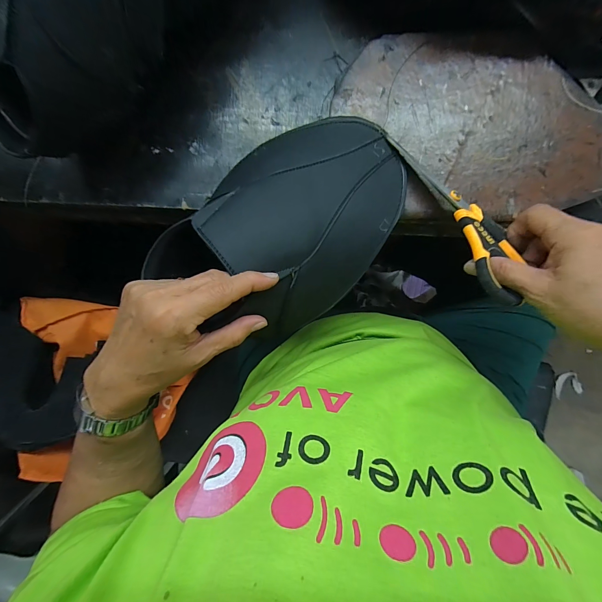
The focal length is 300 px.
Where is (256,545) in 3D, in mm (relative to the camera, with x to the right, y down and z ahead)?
(-22, 120, 148)

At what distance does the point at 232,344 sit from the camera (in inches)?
9.56

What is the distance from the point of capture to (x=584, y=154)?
291 mm

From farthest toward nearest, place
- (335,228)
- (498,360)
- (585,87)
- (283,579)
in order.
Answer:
1. (498,360)
2. (585,87)
3. (335,228)
4. (283,579)

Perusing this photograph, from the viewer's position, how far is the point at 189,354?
22.5 centimetres

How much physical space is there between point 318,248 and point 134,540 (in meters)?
0.233

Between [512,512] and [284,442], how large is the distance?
0.127m

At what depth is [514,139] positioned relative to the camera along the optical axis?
293 mm

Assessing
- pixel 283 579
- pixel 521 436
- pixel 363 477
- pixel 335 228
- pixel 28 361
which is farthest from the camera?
pixel 28 361

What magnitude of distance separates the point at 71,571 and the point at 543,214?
0.385 meters

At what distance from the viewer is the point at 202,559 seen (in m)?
0.150

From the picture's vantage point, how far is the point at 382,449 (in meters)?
0.199

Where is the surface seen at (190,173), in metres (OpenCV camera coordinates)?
(-0.118, -0.136, 0.322)

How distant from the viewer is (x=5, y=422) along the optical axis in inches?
18.82

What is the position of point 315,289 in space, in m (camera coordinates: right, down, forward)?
(0.014, -0.010, 0.277)

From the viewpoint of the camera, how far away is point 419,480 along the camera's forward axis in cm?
18.7

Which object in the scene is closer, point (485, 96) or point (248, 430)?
point (248, 430)

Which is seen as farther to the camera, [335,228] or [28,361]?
[28,361]

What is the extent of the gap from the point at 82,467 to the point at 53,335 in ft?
1.077

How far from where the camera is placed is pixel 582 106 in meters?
0.290

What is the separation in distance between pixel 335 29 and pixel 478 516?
1.387ft

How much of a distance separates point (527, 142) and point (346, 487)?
349mm

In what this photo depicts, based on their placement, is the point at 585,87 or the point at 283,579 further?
the point at 585,87
